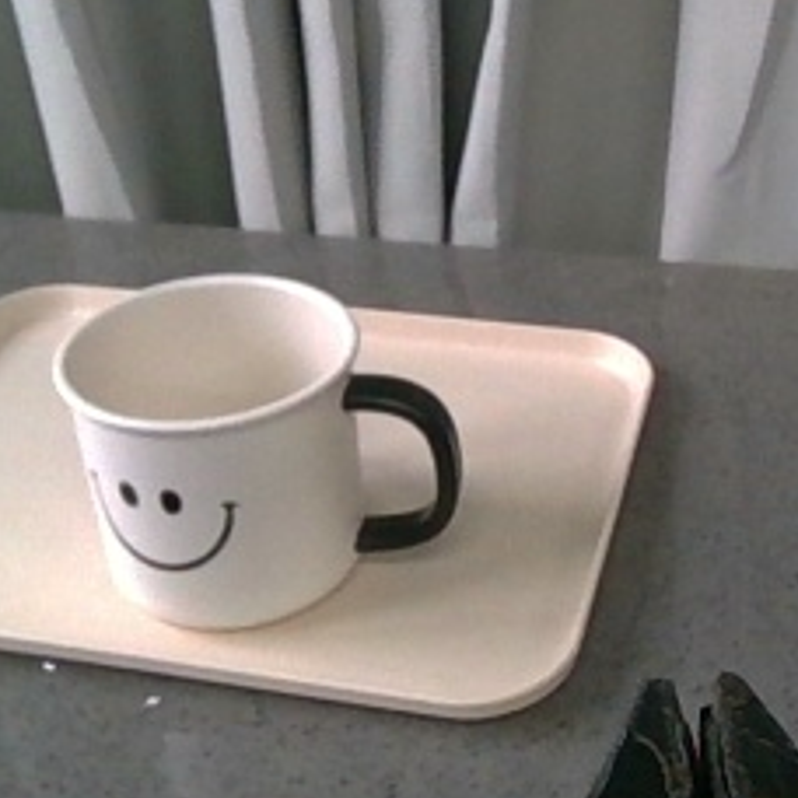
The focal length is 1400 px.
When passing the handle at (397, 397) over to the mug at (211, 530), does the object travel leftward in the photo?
yes
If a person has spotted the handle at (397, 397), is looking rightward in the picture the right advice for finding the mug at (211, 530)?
no
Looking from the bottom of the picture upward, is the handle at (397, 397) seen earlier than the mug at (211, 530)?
no
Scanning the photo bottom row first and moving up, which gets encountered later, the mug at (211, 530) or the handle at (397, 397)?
the handle
